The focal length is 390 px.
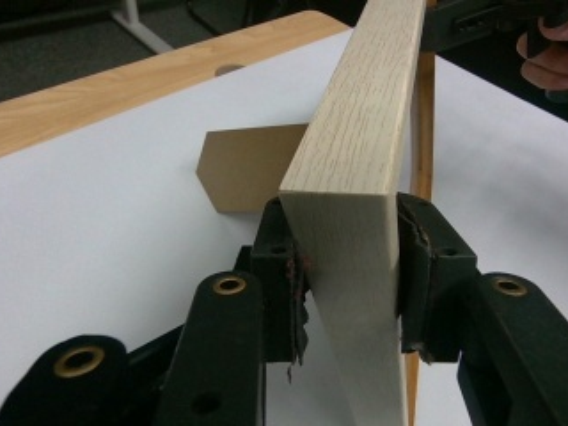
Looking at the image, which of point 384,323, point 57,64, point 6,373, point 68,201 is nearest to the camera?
point 384,323

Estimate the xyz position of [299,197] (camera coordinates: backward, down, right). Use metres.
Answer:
(-0.075, -0.003, 0.003)

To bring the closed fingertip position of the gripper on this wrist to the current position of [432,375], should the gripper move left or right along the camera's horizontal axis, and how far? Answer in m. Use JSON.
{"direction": "right", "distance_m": 0.077}

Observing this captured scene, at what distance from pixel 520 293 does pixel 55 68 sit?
5.756ft

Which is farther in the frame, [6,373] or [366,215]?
[6,373]

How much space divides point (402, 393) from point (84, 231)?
9.49 inches

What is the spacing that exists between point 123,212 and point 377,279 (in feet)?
0.829

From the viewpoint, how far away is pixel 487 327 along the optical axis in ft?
0.205

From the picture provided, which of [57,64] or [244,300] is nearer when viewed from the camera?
[244,300]

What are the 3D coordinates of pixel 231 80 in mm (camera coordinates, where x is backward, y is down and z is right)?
(-428, -145, -57)

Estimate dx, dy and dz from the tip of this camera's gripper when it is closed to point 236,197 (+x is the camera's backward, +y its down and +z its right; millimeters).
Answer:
(-182, -19, -53)

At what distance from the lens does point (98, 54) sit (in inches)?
62.20

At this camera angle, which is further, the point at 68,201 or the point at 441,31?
the point at 68,201

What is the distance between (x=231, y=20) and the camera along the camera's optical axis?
5.967 feet

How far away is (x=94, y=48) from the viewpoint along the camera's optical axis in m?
1.601

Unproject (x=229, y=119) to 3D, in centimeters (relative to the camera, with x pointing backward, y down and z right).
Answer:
(-38.2, -9.1, -5.2)

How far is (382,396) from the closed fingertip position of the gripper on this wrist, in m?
0.057

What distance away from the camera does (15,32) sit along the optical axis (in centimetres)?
160.2

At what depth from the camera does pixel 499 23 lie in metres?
0.223

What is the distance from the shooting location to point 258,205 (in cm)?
28.6

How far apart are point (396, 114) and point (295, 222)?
35mm

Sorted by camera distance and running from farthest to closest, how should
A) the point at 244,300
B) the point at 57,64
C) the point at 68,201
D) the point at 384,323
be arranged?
1. the point at 57,64
2. the point at 68,201
3. the point at 384,323
4. the point at 244,300

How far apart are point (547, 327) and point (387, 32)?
114 mm

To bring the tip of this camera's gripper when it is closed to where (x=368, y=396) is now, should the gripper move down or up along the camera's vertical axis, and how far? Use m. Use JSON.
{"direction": "down", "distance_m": 0.055}

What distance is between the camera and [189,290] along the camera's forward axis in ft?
0.847

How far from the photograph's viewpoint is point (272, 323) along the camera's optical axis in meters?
0.080
